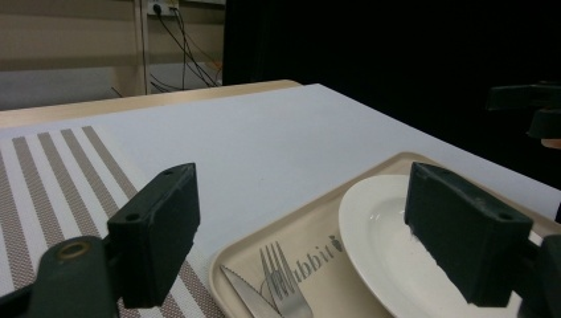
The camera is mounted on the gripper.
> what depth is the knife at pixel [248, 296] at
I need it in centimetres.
21.1 centimetres.
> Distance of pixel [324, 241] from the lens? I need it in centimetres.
27.5 centimetres.
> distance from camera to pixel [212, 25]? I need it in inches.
68.9 inches.
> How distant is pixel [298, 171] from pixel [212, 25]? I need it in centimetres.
166.8 centimetres.
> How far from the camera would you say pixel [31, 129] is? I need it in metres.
0.345 metres.
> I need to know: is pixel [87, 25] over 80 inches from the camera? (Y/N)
N.
